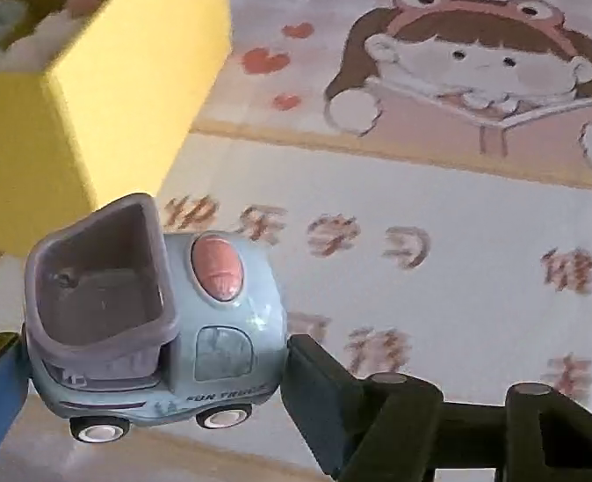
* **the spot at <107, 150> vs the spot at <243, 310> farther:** The spot at <107, 150>.
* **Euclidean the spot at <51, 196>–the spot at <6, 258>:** 66 millimetres.
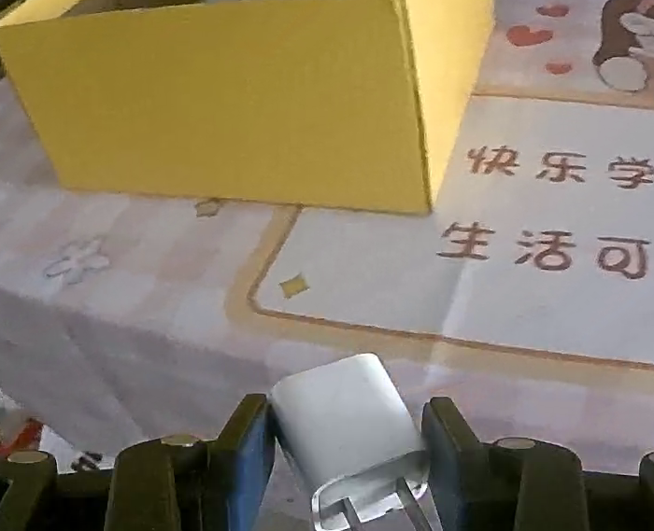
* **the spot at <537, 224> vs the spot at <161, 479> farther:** The spot at <537, 224>.
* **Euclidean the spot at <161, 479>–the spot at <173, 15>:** 256 millimetres.
